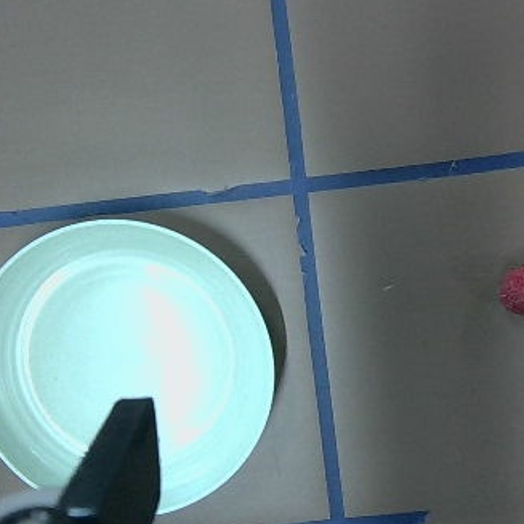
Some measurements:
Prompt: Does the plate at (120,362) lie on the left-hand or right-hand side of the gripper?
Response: Left.

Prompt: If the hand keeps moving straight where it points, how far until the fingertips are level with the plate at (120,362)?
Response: 31.8 cm.

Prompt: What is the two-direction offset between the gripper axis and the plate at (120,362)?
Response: Left 15.5 cm, down 11.5 cm.

